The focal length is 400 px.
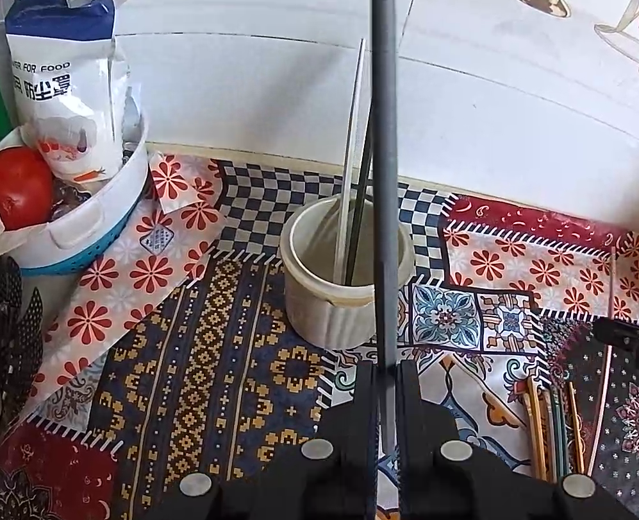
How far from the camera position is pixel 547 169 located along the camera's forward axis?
352mm

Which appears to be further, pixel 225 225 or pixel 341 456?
pixel 225 225

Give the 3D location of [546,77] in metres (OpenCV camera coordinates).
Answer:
(0.192, -0.165, 0.277)

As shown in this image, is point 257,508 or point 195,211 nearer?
point 257,508

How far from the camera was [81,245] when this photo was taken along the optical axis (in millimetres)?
279

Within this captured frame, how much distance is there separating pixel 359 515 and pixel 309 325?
229mm

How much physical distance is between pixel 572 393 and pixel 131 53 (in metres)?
0.535

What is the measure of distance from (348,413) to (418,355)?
0.235 metres

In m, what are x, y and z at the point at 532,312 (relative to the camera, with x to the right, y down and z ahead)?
(0.215, 0.053, 0.355)

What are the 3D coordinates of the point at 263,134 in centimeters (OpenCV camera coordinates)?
(-5.9, -12.4, 37.9)

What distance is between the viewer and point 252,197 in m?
0.414

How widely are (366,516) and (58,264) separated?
324 mm

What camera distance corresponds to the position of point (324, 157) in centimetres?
39.1

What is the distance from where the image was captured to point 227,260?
1.199ft

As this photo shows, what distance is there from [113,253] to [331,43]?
0.268m

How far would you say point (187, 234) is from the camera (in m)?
0.357

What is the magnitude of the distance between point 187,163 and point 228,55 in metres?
0.129

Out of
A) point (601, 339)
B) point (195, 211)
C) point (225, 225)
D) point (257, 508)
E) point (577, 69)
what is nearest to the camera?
point (257, 508)

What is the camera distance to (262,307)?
13.28 inches

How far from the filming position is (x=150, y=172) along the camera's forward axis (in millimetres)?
346

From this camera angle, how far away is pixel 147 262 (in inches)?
13.67

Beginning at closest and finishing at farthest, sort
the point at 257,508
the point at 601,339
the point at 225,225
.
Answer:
the point at 257,508 → the point at 601,339 → the point at 225,225

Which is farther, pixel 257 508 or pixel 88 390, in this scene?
pixel 88 390
